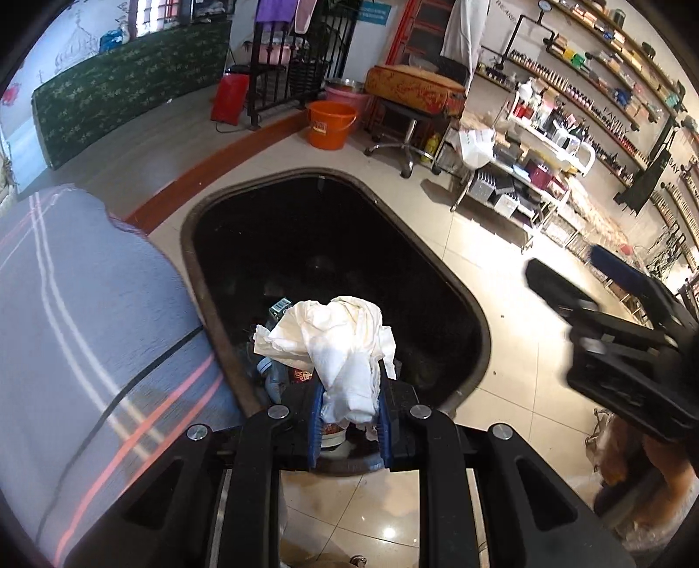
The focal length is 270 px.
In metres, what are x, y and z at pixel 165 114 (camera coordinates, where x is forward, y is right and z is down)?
(1.293, -1.392, -1.351)

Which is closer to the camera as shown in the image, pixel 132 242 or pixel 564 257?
pixel 132 242

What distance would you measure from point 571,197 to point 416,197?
1.126 m

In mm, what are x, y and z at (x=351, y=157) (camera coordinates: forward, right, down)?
(1490, 0, -845)

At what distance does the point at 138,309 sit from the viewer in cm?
12.2

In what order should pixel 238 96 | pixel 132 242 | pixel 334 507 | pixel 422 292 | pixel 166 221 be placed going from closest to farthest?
1. pixel 132 242
2. pixel 422 292
3. pixel 334 507
4. pixel 166 221
5. pixel 238 96

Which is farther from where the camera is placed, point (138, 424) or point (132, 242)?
point (132, 242)

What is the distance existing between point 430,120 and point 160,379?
1.510 meters

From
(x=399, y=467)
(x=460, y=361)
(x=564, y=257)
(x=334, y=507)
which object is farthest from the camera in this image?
(x=564, y=257)

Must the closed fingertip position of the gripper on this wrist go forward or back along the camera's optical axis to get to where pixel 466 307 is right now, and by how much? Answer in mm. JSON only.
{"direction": "forward", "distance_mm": 96}

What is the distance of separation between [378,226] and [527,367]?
1.020 metres

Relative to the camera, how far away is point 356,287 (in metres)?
0.363

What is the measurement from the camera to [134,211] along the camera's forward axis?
2.556 ft

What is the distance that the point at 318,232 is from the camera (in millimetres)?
355

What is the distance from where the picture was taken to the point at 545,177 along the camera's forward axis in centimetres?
100.2

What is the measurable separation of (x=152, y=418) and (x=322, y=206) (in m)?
0.296

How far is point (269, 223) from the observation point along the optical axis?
0.316 metres

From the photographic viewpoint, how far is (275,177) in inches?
11.26

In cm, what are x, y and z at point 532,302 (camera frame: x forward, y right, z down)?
(113.9, 92.1, 3.7)

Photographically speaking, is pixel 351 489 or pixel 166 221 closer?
pixel 351 489

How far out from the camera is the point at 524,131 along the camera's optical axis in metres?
0.928

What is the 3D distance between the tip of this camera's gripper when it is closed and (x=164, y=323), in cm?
11.3

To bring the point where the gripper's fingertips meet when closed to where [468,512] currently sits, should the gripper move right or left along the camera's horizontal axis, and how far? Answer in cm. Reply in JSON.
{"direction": "right", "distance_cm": 2.5}

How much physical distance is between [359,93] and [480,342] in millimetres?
1860

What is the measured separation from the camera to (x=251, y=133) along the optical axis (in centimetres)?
121.5

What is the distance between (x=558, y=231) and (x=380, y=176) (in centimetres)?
133.6

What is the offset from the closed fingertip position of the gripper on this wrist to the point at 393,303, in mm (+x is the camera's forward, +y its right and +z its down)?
(179, 50, -26)
